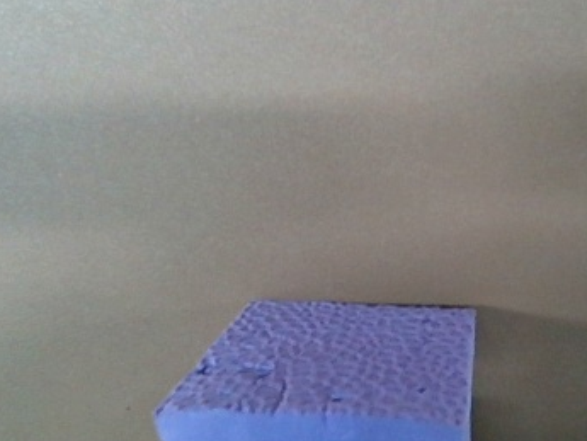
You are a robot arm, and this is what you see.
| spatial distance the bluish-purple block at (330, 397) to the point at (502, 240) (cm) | 6.3 |
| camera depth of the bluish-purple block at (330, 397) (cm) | 12.8 |
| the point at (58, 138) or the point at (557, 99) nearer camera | point at (557, 99) |
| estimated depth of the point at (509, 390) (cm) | 17.2 |
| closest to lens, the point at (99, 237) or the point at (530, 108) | point at (530, 108) |
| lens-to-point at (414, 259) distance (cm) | 16.6 |
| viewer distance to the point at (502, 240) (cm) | 16.0 |
